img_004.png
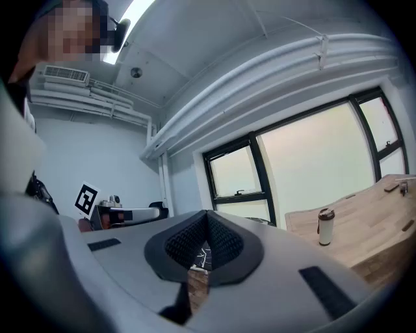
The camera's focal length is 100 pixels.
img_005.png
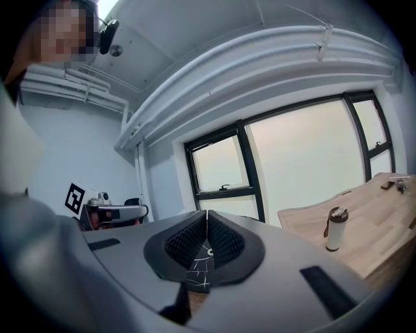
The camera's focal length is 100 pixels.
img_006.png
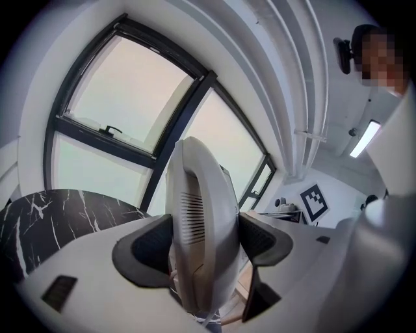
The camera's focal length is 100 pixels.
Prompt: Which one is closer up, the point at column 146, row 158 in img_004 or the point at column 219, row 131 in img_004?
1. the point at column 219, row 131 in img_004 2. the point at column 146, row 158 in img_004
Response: 1

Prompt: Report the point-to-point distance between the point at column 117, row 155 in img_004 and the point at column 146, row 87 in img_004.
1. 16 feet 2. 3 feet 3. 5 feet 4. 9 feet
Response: 3

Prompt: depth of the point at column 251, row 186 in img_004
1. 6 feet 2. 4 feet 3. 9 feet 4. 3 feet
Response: 2

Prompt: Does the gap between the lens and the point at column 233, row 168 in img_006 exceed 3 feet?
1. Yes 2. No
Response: 1

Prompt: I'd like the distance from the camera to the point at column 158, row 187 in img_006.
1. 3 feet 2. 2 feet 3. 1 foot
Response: 1

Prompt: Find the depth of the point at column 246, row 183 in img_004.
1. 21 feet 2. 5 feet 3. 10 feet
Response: 2

